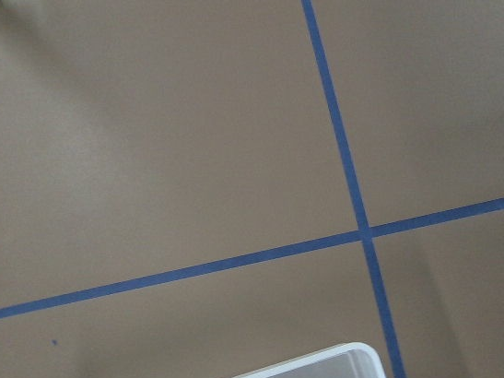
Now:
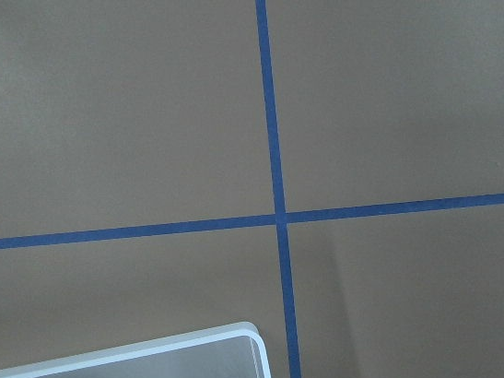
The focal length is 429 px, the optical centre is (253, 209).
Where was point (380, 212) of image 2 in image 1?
[469, 215]
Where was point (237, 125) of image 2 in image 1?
[308, 148]
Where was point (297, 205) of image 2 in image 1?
[379, 218]
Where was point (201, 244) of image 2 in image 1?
[288, 269]
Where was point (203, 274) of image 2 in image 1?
[294, 298]
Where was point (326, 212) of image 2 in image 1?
[412, 222]
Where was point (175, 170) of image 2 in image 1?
[253, 199]
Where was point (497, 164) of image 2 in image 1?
out of view
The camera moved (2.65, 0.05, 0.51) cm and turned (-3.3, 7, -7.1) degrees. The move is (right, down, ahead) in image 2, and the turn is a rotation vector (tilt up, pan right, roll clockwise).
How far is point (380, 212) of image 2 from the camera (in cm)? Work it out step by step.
Same point in image 1: (469, 215)
Lens distortion: small
Without the rotation = (469, 215) rotated by (3.3, -7, 7.1) degrees = (406, 213)
Shift in x = 406 - 380 = 26 px
Pixels from centre = 406 - 253 = 153 px
Depth = (focal length * move right - pixels from centre * move ahead) / shift = (429 * 2.65 - 153 * 0.51) / 26 = (1136.85 - 78.03) / 26 = 1058.82 / 26 = 40.7 cm
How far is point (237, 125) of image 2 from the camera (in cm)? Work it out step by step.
Same point in image 1: (308, 148)
Lens distortion: small
Without the rotation = (308, 148) rotated by (3.3, -7, 7.1) degrees = (264, 127)
Shift in x = 264 - 237 = 27 px
Pixels from centre = 264 - 253 = 11 px
Depth = (focal length * move right - pixels from centre * move ahead) / shift = (429 * 2.65 - 11 * 0.51) / 27 = (1136.85 - 5.61) / 27 = 1131.24 / 27 = 41.9 cm
